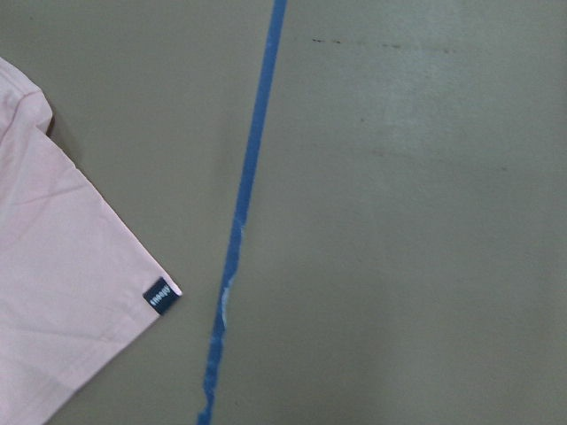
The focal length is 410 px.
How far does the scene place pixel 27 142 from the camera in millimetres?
333

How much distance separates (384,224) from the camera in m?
0.284

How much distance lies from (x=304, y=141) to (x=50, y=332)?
0.786ft

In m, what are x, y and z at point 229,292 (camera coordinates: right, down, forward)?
(-0.040, 0.058, 0.293)

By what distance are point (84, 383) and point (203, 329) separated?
9.8 cm

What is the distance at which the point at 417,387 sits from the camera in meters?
0.267

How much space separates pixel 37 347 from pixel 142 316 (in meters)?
0.087

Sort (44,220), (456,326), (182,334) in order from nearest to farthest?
(456,326), (182,334), (44,220)

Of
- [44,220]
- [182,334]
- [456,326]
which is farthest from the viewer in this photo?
[44,220]

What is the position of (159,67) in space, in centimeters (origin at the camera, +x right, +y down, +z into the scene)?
(-10.0, -11.4, 32.6)

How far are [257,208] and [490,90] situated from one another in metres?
0.183

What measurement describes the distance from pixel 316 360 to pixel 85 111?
0.866ft

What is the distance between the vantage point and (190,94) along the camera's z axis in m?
0.319

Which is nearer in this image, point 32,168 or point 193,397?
point 193,397

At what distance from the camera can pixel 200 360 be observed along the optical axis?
29.0cm

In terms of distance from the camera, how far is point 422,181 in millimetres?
284

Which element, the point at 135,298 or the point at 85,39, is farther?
the point at 85,39

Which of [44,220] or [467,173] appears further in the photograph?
[44,220]

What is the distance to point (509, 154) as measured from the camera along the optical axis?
0.278 metres

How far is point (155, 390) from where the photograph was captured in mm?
291

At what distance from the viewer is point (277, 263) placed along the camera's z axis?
0.291 m

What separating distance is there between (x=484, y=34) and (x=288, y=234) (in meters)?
0.199

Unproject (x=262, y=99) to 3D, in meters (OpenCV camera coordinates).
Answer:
(-0.017, -0.084, 0.309)
